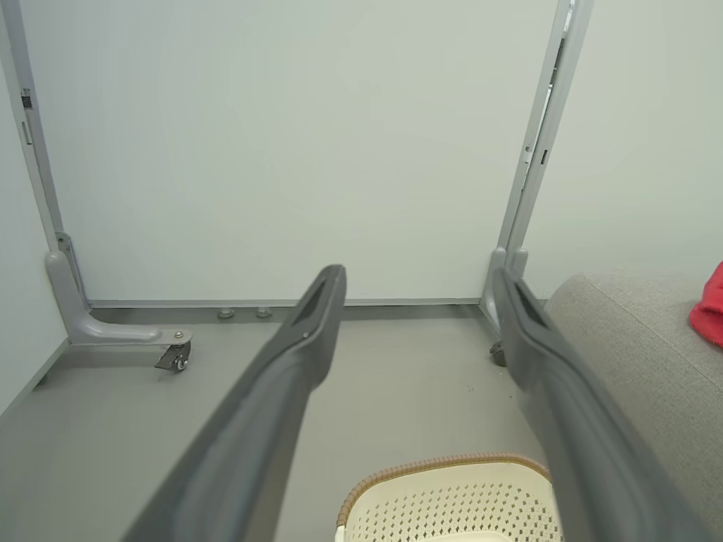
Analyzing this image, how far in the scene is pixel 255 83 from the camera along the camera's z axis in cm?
70.2

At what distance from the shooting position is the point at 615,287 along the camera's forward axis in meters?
0.566

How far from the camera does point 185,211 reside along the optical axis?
0.802m

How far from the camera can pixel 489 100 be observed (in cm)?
76.0

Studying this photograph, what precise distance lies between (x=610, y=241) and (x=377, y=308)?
2.281ft

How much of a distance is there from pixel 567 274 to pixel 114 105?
1130mm

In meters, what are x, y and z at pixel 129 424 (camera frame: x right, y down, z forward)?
(-0.408, 0.271, 0.698)

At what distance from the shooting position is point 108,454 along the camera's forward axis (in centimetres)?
64.6

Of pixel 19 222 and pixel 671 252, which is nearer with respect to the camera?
pixel 19 222

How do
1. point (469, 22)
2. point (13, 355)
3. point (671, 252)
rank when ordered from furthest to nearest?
point (671, 252), point (469, 22), point (13, 355)

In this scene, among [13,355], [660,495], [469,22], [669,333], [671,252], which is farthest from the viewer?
[671,252]

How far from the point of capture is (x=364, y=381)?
816 millimetres

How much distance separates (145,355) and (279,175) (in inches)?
18.24

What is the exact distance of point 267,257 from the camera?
0.875 m

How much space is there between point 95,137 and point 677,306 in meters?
1.028

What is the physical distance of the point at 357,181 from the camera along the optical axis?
2.667ft

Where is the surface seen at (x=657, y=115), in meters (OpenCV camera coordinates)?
(0.737, -0.389, 0.808)

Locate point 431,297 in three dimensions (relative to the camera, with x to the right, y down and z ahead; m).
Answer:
(0.193, 0.073, 0.988)

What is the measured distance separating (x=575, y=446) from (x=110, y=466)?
2.530ft

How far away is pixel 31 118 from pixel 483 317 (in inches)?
42.70

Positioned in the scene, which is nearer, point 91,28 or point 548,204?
point 91,28

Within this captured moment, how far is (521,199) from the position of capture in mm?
885

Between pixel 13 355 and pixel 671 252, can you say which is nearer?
pixel 13 355
